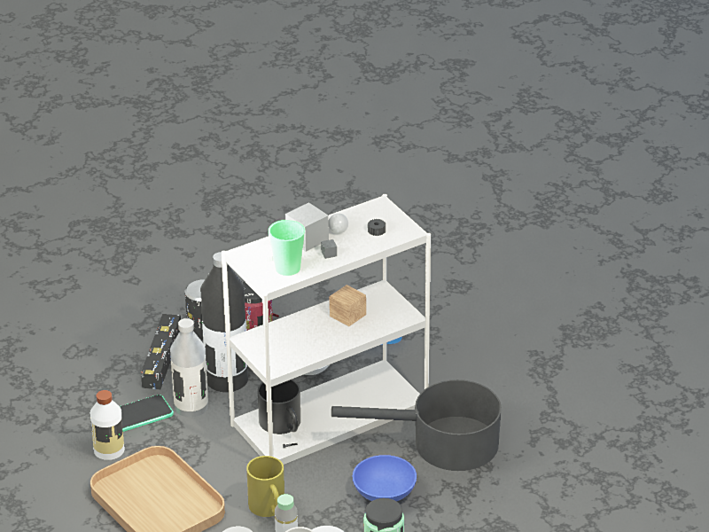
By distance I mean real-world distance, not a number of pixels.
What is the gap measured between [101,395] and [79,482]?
0.581 feet

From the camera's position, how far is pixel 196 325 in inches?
189.18

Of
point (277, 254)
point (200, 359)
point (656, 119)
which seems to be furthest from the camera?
point (656, 119)

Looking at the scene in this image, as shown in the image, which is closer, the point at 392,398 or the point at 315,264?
the point at 315,264

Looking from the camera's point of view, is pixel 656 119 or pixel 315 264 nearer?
pixel 315 264

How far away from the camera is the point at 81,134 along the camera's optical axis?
5.485m

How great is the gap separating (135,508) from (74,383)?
0.418 m

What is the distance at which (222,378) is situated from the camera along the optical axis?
466.6 cm

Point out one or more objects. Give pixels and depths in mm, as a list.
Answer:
- bottle (189, 371): 4555 mm
- gear (377, 227): 4383 mm

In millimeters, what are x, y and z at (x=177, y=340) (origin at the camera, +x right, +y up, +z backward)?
(-351, -149, -4540)

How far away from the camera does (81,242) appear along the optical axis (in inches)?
201.65

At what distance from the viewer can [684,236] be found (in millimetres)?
5121

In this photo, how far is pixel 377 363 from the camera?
4731mm

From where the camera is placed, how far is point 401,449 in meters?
4.536

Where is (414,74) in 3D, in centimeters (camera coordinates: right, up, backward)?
(14.9, 47.6, -569.4)

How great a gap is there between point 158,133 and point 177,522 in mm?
1388

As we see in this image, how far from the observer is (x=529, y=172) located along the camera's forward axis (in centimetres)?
533.5

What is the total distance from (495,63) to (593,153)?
46.7 cm
